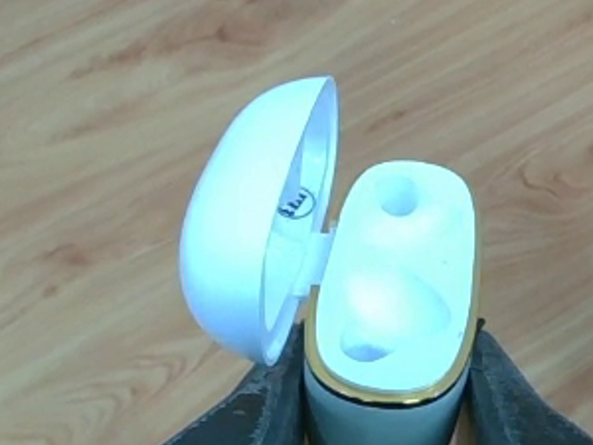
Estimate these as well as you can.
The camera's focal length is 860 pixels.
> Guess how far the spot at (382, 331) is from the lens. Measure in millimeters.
Approx. 112 mm.
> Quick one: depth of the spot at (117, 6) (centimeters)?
Approx. 54 cm.
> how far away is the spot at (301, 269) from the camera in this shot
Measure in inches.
Approx. 5 in.
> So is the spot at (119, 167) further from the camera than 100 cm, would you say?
No.
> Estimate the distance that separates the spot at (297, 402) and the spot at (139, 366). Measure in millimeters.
Approx. 324 mm.
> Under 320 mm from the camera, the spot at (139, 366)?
No.
